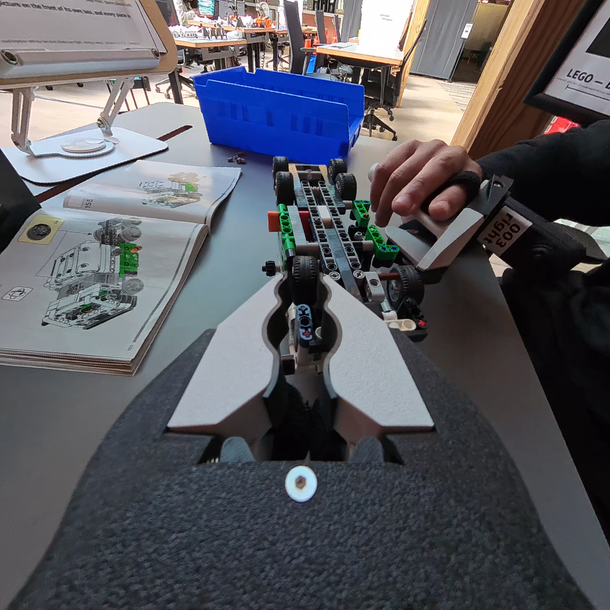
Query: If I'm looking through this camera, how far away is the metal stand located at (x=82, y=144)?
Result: Approximately 43.3 cm
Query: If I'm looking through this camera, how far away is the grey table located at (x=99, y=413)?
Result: Approximately 17.3 cm
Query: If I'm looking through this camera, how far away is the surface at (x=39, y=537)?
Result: Approximately 13.2 cm
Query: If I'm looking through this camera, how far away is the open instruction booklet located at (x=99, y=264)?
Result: Approximately 25.6 cm
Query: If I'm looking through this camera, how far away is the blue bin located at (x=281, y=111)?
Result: Approximately 44.3 cm
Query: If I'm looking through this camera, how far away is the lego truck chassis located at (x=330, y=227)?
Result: Approximately 19.5 cm
